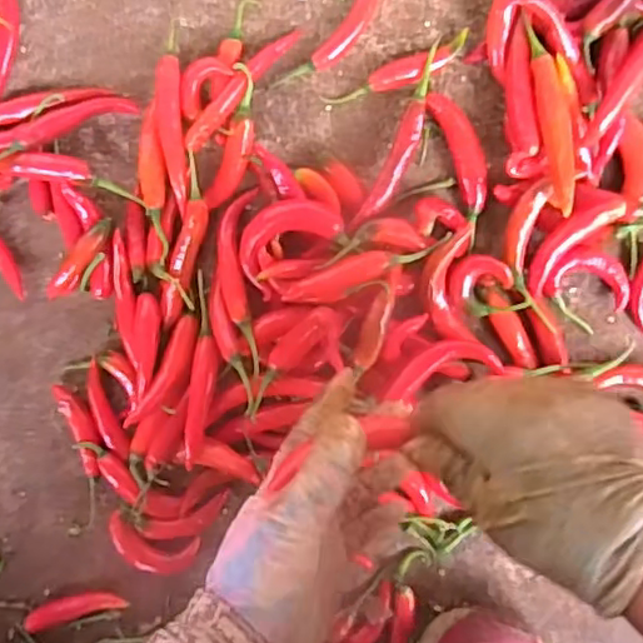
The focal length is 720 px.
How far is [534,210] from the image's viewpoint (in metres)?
0.500

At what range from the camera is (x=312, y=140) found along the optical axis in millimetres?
521

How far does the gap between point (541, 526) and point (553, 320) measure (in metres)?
0.209

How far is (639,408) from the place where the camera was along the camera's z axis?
53.9 centimetres

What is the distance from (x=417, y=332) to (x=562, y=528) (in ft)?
0.661

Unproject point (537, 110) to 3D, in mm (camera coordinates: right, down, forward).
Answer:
(141, -142, 484)

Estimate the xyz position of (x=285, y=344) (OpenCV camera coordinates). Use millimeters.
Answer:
(-27, 14, 502)

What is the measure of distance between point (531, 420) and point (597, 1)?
0.316 meters

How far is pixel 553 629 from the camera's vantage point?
561mm

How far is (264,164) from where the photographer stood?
1.653 feet

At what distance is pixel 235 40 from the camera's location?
1.632 ft

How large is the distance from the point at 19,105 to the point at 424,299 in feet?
1.088

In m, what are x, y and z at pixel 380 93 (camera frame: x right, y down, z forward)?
(0.041, -0.166, 0.511)

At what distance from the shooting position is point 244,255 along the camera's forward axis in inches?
19.64

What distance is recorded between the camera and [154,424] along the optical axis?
0.518m

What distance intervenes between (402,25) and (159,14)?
17.9cm

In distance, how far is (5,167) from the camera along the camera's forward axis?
506mm

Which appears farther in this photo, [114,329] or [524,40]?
[114,329]

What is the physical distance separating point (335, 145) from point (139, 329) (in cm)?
19.6
